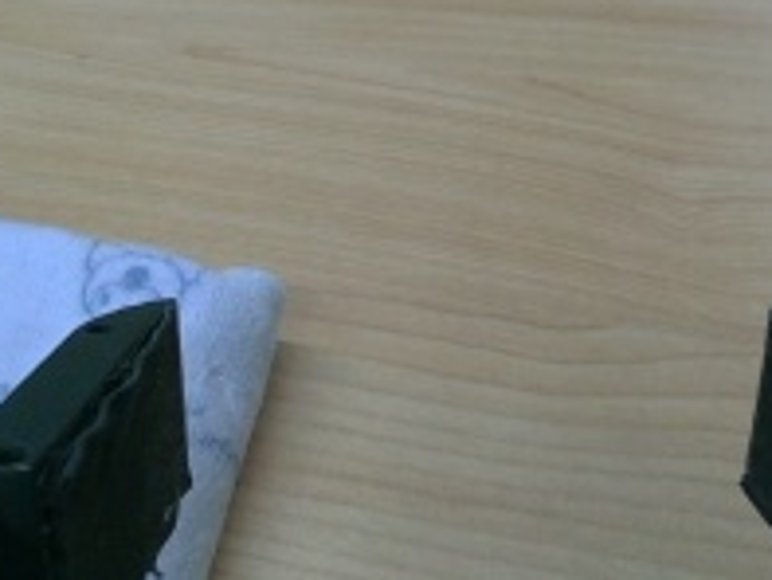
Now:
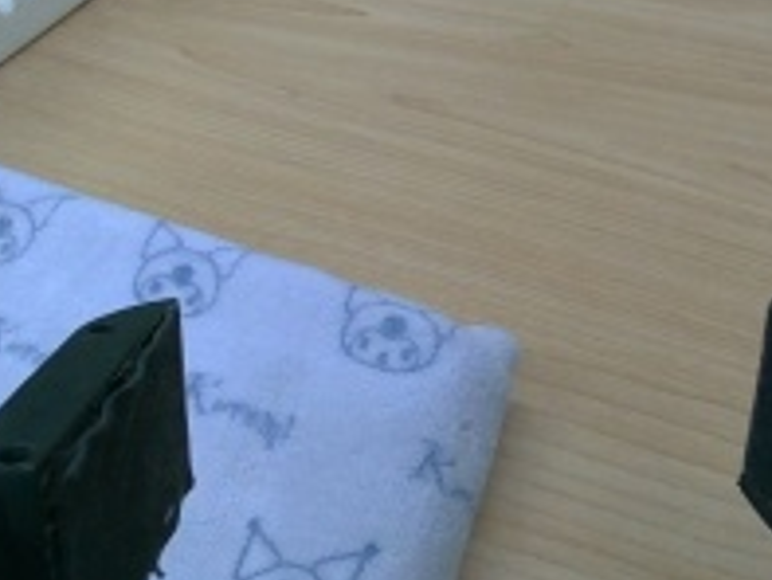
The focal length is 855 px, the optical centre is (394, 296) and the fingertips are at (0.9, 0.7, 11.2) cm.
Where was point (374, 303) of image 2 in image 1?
[116, 256]
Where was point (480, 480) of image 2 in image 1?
[237, 426]
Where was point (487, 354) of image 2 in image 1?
[240, 295]
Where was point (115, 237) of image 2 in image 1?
out of view
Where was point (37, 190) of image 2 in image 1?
out of view
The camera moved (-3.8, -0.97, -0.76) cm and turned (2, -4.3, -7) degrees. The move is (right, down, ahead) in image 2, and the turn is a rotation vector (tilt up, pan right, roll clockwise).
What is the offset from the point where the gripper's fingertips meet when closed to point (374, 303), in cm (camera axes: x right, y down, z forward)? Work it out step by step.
Same point in image 1: (116, 256)
Lens distortion: small
Corrected for the turn = (116, 256) rotated by (-2, 4.3, 7) degrees = (191, 257)
Parallax in x = 191 − 374 = -183 px
Pixels from centre = 191 − 394 = -203 px
Depth = (focal length × move right − pixels from centre × move ahead) / parallax = (855 × (-3.8) − (-203) × (-0.76)) / (-183) = (-3249 − 154.28) / (-183) = -3403.28 / (-183) = 18.6 cm
Right of the camera = (x − centre x) × depth / focal length = (374 − 394) × 18.6 / 855 = -0.4 cm
Down from the camera = (y − centre y) × depth / focal length = (303 − 296) × 18.6 / 855 = 0.2 cm
From the fingertips = (right, down, depth) − fingertips = (-0.4, 0.2, 18.6) − (0.9, 0.7, 11.2) = (-1.3, -0.5, 7.4) cm
Is that point where the fingertips would close? no
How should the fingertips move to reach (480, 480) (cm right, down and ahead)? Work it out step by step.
Same point in image 1: (237, 426)
Lens distortion: small
Corrected for the turn = (237, 426) rotated by (-2, 4.3, 7) degrees = (285, 439)
Parallax in x = 285 − 480 = -195 px
Pixels from centre = 285 − 394 = -109 px
Depth = (focal length × move right − pixels from centre × move ahead) / parallax = (855 × (-3.8) − (-109) × (-0.76)) / (-195) = (-3249 − 82.84) / (-195) = -3331.84 / (-195) = 17.1 cm
Right of the camera = (x − centre x) × depth / focal length = (480 − 394) × 17.1 / 855 = 1.7 cm
Down from the camera = (y − centre y) × depth / focal length = (480 − 296) × 17.1 / 855 = 3.7 cm
From the fingertips = (right, down, depth) − fingertips = (1.7, 3.7, 17.1) − (0.9, 0.7, 11.2) = (0.8, 3.0, 5.9) cm
Is that point where the fingertips would close? no
